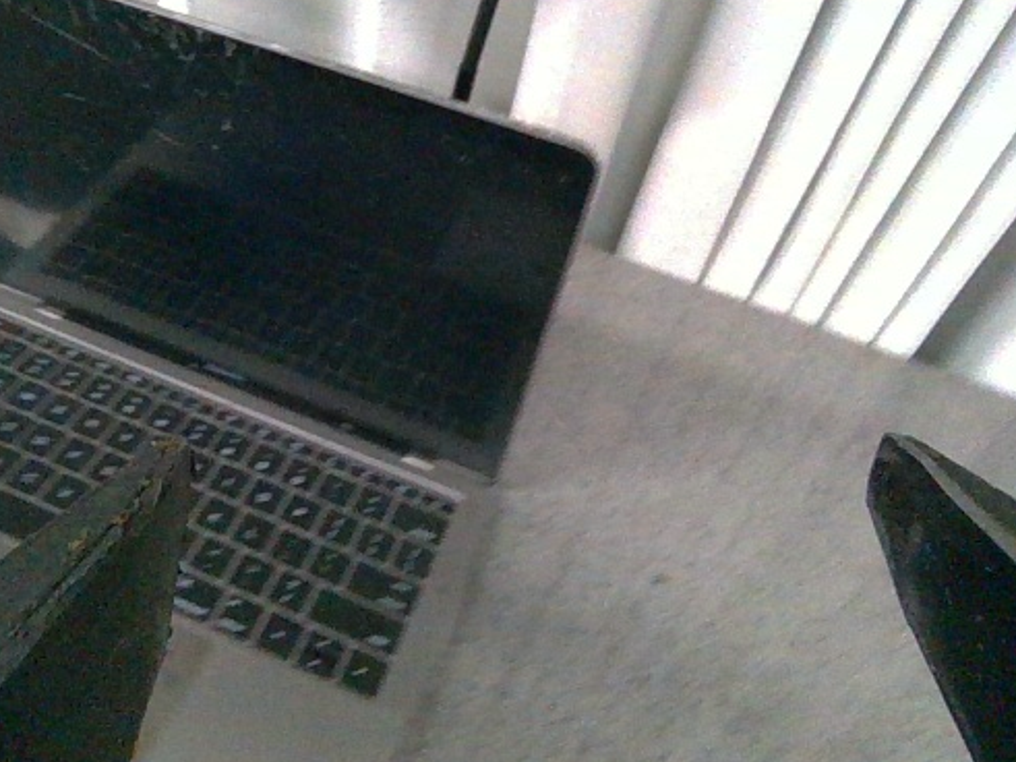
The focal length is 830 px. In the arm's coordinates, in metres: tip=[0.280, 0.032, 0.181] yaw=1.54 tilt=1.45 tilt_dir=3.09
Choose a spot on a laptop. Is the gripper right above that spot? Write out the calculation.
Laptop: at (228, 317)
Going straight down, the gripper lands: below the image
Error right in the image ≈ -0.086 m
Error up in the image ≈ 0.240 m
Image right, in the arm's axes = (cos(yaw), sin(yaw)) = (cos(1.54), sin(1.54)) = (0.031, 1.000)
Image up, in the arm's axes = (-sin(yaw), cos(yaw)) = (-1.000, 0.031)
Move = error right · image right + error up · image up = -0.086 · (0.031, 1.000) + 0.240 · (-1.000, 0.031) = (-0.243, -0.079) m
Target = tip + move = (0.280, 0.032) + (-0.243, -0.079) = (0.037, -0.047) m
Distance to move = √((-0.243)² + (-0.079)²) = 0.256 m
Lined up (within 0.02 m)? 0.256 ≥ 0.02, so no
